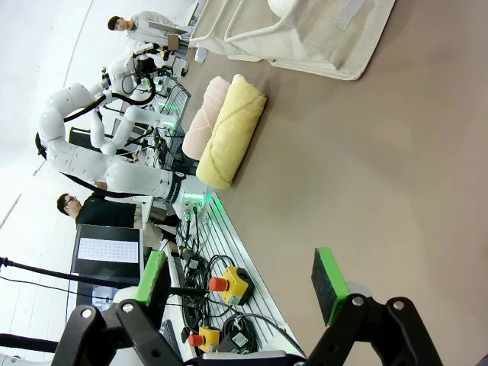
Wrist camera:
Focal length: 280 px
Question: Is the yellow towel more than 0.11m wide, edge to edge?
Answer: No.

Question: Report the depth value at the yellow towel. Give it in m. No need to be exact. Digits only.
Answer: 0.50

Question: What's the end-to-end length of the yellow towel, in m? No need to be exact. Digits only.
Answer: 0.21

